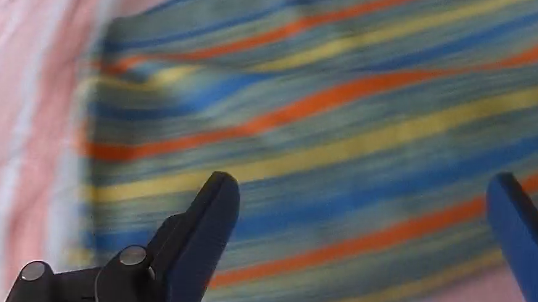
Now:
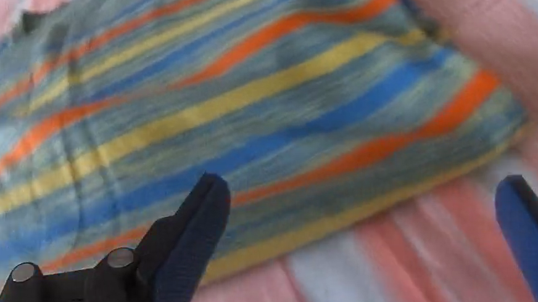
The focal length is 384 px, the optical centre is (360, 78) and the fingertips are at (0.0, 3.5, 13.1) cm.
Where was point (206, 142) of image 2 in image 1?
[529, 123]
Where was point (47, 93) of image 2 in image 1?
[311, 51]
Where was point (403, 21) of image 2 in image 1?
out of view
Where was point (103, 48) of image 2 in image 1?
[378, 14]
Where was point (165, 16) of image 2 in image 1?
out of view
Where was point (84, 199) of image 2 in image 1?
[398, 169]
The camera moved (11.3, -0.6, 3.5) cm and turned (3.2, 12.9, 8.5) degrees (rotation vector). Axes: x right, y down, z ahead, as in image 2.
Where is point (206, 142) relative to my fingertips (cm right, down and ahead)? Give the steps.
Match in image 1: (529, 123)
Lens distortion: too large to triangulate
Depth by eye ≈ 15.6 cm
Right of the camera ≈ -6.7 cm
Down from the camera ≈ 2.8 cm
From the fingertips = (right, down, depth) − fingertips = (-6.7, 2.8, 15.6) − (0.0, 3.5, 13.1) = (-6.7, -0.7, 2.5) cm
Between the fingers? no
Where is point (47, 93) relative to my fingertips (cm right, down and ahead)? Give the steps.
Match in image 1: (311, 51)
Lens distortion: too large to triangulate
Depth by eye ≈ 17.7 cm
Right of the camera ≈ -19.2 cm
Down from the camera ≈ 1.0 cm
From the fingertips = (right, down, depth) − fingertips = (-19.2, 1.0, 17.7) − (0.0, 3.5, 13.1) = (-19.2, -2.5, 4.6) cm
Between the fingers? no
